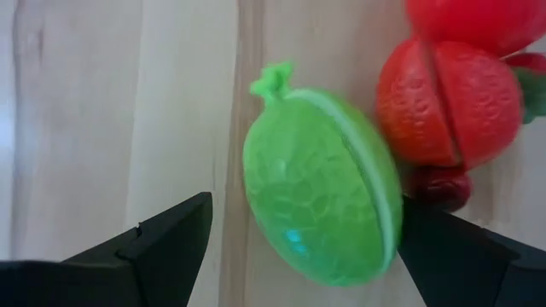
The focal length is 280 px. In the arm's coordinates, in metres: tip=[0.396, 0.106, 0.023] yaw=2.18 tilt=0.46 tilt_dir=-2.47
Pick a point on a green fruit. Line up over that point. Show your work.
Green fruit: pixel (320, 209)
Going straight down, the gripper lands at: (300, 204)
Gap right in the image ≈ 0.005 m
Gap up in the image ≈ 0.000 m
Image right, in the arm's axes = (cos(yaw), sin(yaw)) = (cos(2.18), sin(2.18)) = (-0.572, 0.820)
Image up, in the arm's axes = (-sin(yaw), cos(yaw)) = (-0.820, -0.572)
Move = gap right × image right + gap up × image up = 0.005 × (-0.572, 0.820) + 0.000 × (-0.820, -0.572) = (-0.003, 0.004) m
Target = tip + move = (0.396, 0.106) + (-0.003, 0.004) = (0.393, 0.110) m
Length of the move = √((-0.003)² + 0.004²) = 0.005 m
Lined up before the move (within 0.02 m)? 0.005 < 0.02, so yes
